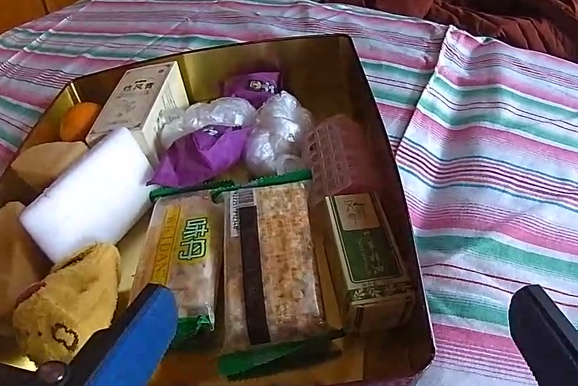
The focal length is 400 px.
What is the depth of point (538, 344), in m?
0.086
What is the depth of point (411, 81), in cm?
36.3
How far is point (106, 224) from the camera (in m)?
0.218
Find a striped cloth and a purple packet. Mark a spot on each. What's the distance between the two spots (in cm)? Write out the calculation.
Striped cloth: at (573, 208), depth ≈ 25.3 cm
Purple packet: at (212, 150), depth ≈ 23.9 cm
Difference in the image plane ≈ 25.0 cm
Depth difference = 25.3 − 23.9 = 1.4 cm
Distance = √(difference in the image plane² + depth difference²) = √(25.0² + 1.4²) = 25.0 cm
